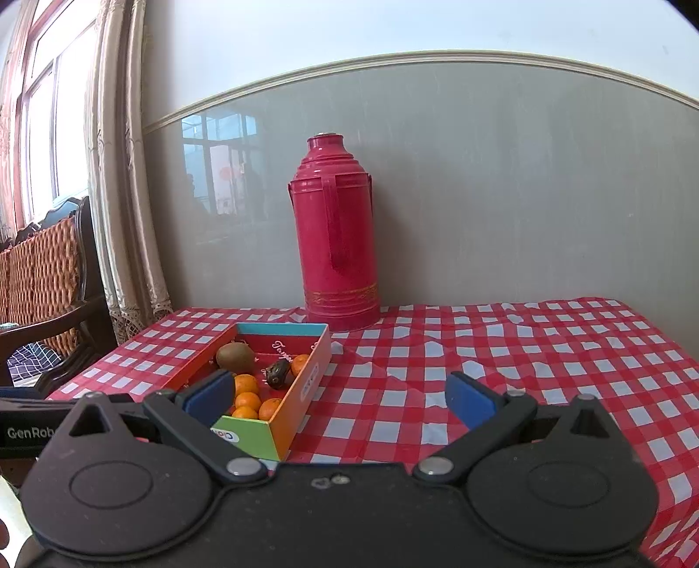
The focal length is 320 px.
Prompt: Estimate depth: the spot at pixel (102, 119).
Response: 59.5 centimetres, roughly.

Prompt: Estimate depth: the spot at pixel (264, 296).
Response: 79.5 centimetres, roughly.

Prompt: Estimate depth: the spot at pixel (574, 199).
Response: 54.1 centimetres, roughly.

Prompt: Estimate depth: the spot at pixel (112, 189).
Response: 66.8 centimetres, roughly.

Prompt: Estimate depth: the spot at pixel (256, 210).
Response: 73.2 centimetres, roughly.

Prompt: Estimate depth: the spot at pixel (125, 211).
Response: 71.9 centimetres, roughly.

